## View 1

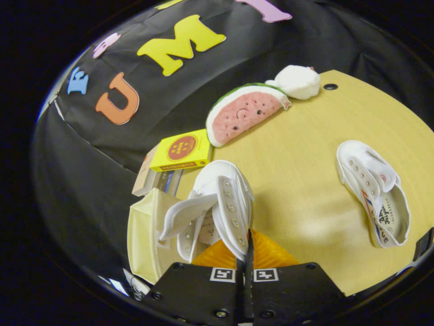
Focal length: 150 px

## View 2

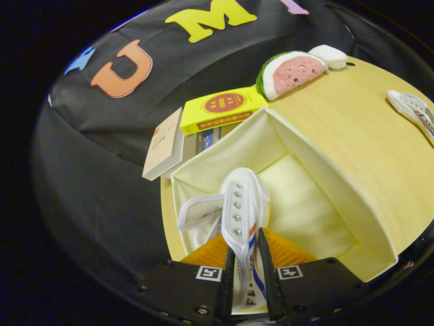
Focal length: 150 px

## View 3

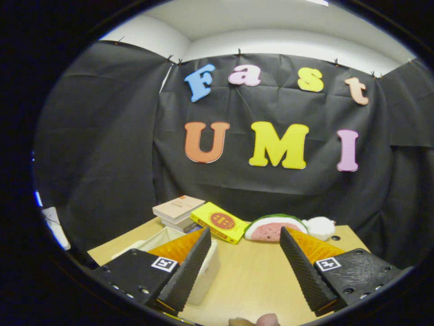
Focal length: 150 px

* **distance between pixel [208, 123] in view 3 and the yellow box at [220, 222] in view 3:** 715 mm.
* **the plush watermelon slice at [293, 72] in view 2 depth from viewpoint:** 319 mm.
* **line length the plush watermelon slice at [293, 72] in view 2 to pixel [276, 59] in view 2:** 78 mm.
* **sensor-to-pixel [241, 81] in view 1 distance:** 592 mm.
